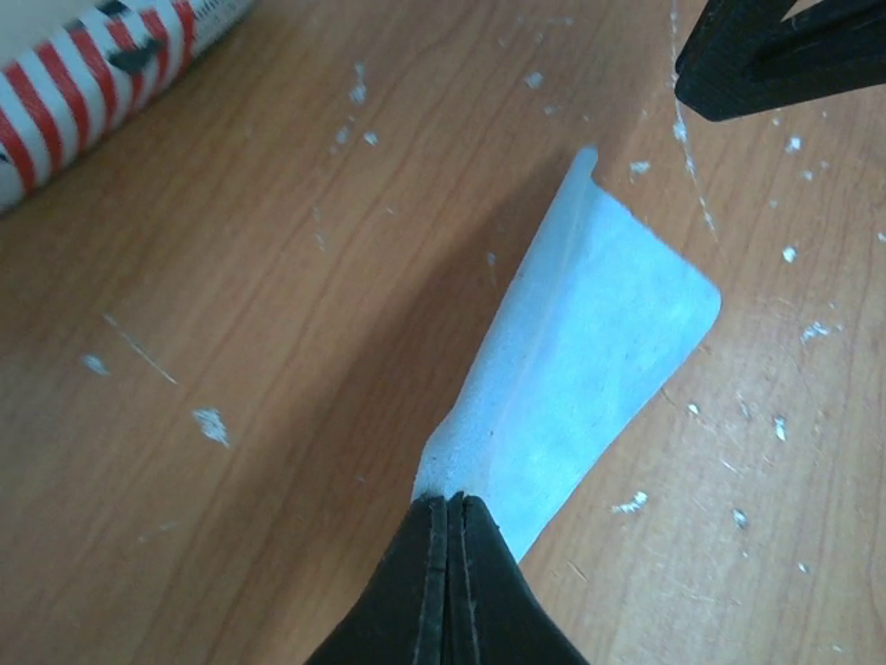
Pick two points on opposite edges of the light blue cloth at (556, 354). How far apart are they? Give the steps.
Physical size ≈ 5.1 cm
Edge pixels: (493, 321), (645, 401)
Size in pixels = sqrt((645 - 493)^2 + (401 - 321)^2) = 172 px
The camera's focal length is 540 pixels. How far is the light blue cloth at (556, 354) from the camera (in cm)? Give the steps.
Depth = focal length * physical size / size in pixels = 540 * 5.1 / 172 = 16.0 cm
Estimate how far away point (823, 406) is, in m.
0.163
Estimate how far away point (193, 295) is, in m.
0.159
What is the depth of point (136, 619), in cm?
13.9
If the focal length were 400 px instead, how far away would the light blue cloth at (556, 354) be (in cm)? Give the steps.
Depth = focal length * physical size / size in pixels = 400 * 5.1 / 172 = 11.9 cm
